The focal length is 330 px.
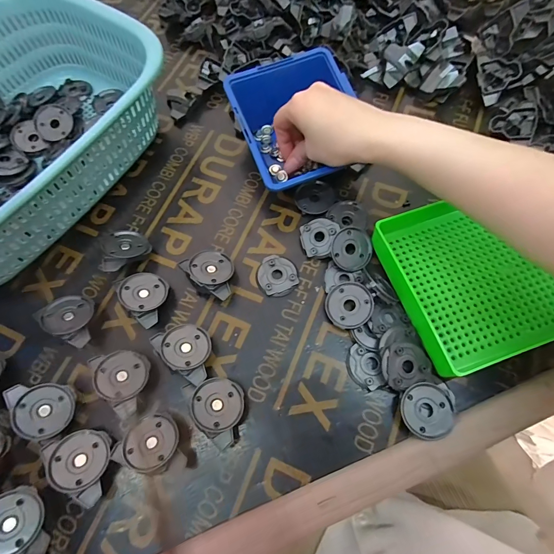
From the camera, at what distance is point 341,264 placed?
1.056ft

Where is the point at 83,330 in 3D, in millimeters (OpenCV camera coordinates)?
(-177, 49, 302)

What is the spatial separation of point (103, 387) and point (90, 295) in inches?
3.96

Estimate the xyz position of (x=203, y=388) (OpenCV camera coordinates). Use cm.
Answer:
(-6.2, 9.4, 27.6)

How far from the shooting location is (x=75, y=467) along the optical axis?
25.8 cm

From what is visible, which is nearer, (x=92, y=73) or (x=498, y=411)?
(x=498, y=411)

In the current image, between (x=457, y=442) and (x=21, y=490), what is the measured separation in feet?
1.132

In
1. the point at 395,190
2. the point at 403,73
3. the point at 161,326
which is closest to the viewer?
the point at 161,326

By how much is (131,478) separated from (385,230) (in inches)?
11.99

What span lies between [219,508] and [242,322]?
152 millimetres

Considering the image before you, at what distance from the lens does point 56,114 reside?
0.383 meters

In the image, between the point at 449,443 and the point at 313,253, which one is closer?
the point at 449,443

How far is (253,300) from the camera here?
0.323m

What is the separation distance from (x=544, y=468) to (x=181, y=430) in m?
1.046

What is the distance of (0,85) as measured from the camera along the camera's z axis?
39.6cm

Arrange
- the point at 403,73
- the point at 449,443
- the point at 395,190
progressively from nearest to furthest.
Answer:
1. the point at 449,443
2. the point at 395,190
3. the point at 403,73

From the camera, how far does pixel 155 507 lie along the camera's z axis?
0.872 ft

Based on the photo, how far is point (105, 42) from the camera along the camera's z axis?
376 millimetres

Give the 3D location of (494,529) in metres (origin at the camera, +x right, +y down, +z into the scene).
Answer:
(0.258, 0.299, 0.392)

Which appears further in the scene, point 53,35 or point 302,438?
point 53,35

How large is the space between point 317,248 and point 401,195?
11.5 centimetres

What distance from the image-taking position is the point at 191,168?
1.271ft

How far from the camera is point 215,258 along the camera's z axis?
32.8 centimetres
